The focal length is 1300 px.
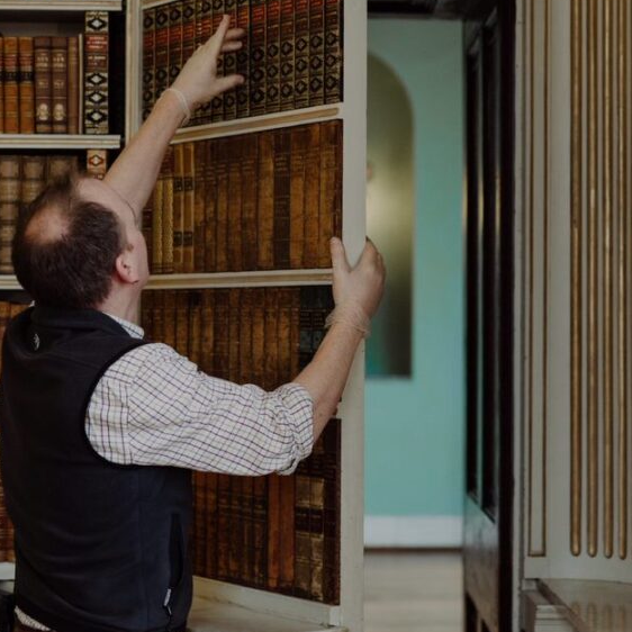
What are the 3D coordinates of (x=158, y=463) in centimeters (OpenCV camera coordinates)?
(-26, 24, 214)

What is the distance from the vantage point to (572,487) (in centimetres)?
322

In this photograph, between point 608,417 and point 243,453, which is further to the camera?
point 608,417

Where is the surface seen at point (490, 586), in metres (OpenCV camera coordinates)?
(0.48, 0.74, 3.60)

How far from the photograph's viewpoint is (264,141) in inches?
105

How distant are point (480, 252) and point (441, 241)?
14.6ft

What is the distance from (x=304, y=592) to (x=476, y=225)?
1.70 metres

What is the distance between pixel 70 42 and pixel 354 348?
121cm

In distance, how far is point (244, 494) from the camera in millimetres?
2707

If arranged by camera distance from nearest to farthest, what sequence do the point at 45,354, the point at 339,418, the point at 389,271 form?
the point at 45,354 → the point at 339,418 → the point at 389,271

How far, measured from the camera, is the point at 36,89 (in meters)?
3.13

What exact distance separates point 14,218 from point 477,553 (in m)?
1.71

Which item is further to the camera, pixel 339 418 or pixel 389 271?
pixel 389 271

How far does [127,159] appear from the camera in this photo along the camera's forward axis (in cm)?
256

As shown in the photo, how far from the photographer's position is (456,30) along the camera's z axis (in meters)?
8.23

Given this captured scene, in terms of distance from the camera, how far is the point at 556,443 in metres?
3.23

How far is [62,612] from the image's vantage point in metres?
2.19

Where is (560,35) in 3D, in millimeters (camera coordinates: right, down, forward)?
(611, -701, 3217)

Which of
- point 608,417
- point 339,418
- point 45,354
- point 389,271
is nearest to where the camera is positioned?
point 45,354

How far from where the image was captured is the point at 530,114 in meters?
3.25

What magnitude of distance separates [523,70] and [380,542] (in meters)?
5.41

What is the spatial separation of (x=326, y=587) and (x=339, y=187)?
769 mm

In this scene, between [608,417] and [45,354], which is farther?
[608,417]
